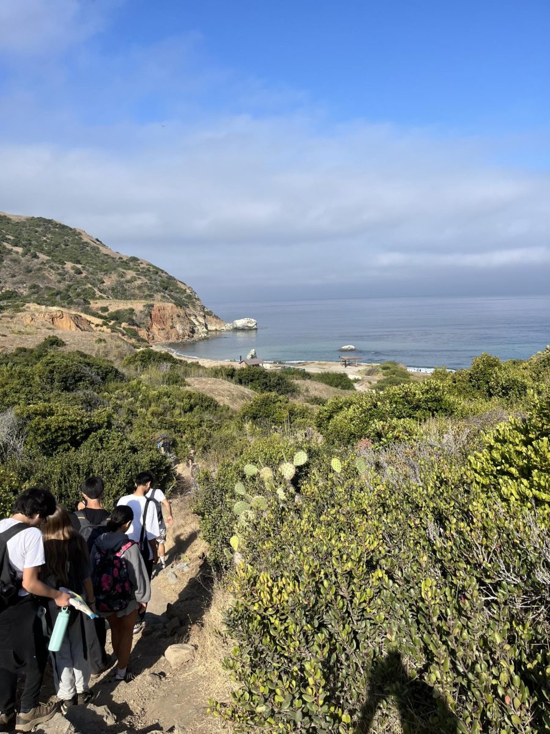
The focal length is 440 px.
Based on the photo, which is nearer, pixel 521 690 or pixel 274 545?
pixel 521 690

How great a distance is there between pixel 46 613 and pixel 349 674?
221 centimetres

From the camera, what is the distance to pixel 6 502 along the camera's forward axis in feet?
18.2

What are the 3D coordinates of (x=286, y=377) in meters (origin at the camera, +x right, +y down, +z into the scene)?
(0.90, 0.76, 33.34)

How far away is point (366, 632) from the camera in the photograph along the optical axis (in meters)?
2.74

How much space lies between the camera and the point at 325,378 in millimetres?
36875

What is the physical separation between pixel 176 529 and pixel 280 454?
2.56m

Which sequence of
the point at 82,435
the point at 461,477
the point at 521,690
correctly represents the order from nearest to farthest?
the point at 521,690
the point at 461,477
the point at 82,435

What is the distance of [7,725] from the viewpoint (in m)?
3.13

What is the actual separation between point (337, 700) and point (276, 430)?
9.95 metres

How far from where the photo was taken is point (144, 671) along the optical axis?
4.17 metres

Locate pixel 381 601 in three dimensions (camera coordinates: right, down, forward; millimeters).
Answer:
(689, 1514, 2846)

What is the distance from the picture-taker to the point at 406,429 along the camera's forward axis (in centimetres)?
750

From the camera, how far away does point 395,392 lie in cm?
996

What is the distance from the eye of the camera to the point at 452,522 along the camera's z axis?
11.1ft

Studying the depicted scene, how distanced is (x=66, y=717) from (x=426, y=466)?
405 cm

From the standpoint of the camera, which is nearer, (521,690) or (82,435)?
(521,690)

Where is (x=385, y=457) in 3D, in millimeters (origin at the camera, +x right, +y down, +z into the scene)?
(1543, 1261, 6160)

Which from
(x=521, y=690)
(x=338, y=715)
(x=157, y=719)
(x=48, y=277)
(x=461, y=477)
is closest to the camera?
(x=521, y=690)

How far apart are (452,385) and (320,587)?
1198cm

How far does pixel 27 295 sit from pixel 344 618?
6308 centimetres

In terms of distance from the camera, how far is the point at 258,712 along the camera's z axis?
7.82ft

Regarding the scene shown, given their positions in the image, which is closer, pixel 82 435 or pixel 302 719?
pixel 302 719
